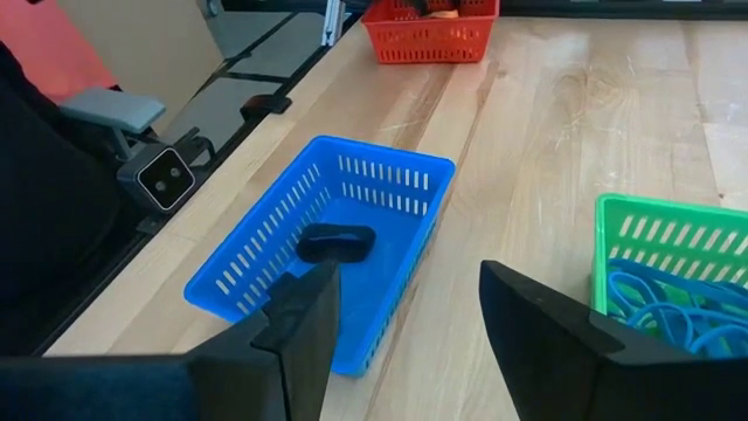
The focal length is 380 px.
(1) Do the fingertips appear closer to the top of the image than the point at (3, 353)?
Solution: Yes.
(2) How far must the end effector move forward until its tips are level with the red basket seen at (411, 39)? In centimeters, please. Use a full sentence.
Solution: The approach depth from the fingertips to the red basket seen at (411, 39) is about 37.8 centimeters.
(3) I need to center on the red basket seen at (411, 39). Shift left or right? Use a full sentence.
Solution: Horizontally, the red basket seen at (411, 39) is offset from the gripper to the right.
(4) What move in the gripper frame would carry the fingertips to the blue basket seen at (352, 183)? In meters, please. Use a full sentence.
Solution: The fingertips will meet the blue basket seen at (352, 183) after a gripper-frame move of 0.029 meters left, 0.031 meters down and 0.196 meters forward.
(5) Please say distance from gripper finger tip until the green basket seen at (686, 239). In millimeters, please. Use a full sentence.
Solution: The distance separating the green basket seen at (686, 239) from the fingertips is 198 millimeters.
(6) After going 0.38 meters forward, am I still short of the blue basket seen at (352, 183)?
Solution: No
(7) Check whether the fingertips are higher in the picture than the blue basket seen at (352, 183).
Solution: No.
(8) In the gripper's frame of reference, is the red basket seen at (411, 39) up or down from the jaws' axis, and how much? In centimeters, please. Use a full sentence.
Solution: In gripper coordinates, the vertical correction needed to align with the red basket seen at (411, 39) is 8.7 centimeters up.
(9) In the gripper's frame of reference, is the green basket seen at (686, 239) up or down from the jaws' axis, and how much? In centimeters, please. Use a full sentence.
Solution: The gripper's vertical error to the green basket seen at (686, 239), expressed in its own frame, is 3.5 centimeters down.
